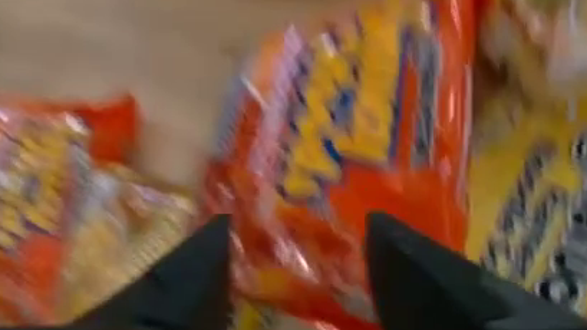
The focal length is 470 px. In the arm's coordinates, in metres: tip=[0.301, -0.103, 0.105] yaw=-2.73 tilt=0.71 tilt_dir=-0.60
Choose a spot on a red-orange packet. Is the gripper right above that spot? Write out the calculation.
Red-orange packet: at (365, 151)
Spot straight below the gripper: (349, 238)
Gap right in the picture ≈ 0.006 m
Gap up in the picture ≈ 0.028 m
Picture right, in the arm's axes = (cos(yaw), sin(yaw)) = (cos(-2.73), sin(-2.73)) = (-0.916, -0.400)
Picture up, in the arm's axes = (-sin(yaw), cos(yaw)) = (0.400, -0.916)
Move = gap right × picture right + gap up × picture up = 0.006 × (-0.916, -0.400) + 0.028 × (0.400, -0.916) = (0.006, -0.028) m
Target = tip + move = (0.301, -0.103) + (0.006, -0.028) = (0.307, -0.131) m
Distance to move = √(0.006² + (-0.028)²) = 0.029 m
Lined up (within 0.02 m)? 0.029 ≥ 0.02, so no
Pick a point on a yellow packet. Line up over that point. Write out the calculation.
Yellow packet: at (573, 201)
Spot straight below the gripper: (349, 238)
Gap right in the picture ≈ 0.074 m
Gap up in the picture ≈ 0.016 m
Picture right, in the arm's axes = (cos(yaw), sin(yaw)) = (cos(-2.73), sin(-2.73)) = (-0.916, -0.400)
Picture up, in the arm's axes = (-sin(yaw), cos(yaw)) = (0.400, -0.916)
Move = gap right × picture right + gap up × picture up = 0.074 × (-0.916, -0.400) + 0.016 × (0.400, -0.916) = (-0.061, -0.044) m
Target = tip + move = (0.301, -0.103) + (-0.061, -0.044) = (0.240, -0.147) m
Distance to move = √((-0.061)² + (-0.044)²) = 0.075 m
Already lined up (within 0.02 m)? 0.075 ≥ 0.02, so no
